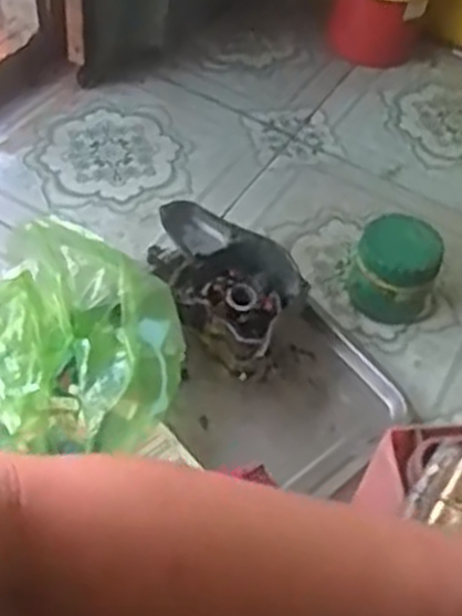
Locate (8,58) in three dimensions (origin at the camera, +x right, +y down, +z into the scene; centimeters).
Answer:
(-34.0, -38.0, 122.2)

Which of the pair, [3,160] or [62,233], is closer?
[62,233]

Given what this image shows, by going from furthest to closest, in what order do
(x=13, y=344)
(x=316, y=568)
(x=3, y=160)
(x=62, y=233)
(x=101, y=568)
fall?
(x=3, y=160), (x=62, y=233), (x=13, y=344), (x=316, y=568), (x=101, y=568)

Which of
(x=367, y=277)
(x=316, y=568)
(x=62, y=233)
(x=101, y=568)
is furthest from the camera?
(x=367, y=277)

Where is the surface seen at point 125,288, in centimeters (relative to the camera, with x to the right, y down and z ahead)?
(-11.4, -2.2, 89.6)

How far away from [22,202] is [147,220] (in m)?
0.171

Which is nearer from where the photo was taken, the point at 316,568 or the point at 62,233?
the point at 316,568

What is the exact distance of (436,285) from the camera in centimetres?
109.5

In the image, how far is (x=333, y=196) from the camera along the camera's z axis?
3.850 feet

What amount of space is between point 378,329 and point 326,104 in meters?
0.440

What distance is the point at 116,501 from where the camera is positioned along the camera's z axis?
30.8 cm

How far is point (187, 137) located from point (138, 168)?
99 mm

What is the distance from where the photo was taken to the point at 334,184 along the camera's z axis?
119.5 cm

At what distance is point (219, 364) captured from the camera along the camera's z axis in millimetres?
972

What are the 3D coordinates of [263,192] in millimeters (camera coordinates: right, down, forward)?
(46, -163, 1170)

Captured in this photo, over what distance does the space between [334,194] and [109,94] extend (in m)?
0.386

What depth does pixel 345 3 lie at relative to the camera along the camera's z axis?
1345 mm

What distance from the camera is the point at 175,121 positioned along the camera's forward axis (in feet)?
4.101

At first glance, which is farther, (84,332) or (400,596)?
(84,332)

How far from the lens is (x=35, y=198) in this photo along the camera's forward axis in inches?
44.10

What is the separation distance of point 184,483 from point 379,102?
1108mm

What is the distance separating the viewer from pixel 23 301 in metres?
0.888

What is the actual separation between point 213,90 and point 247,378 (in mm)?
532
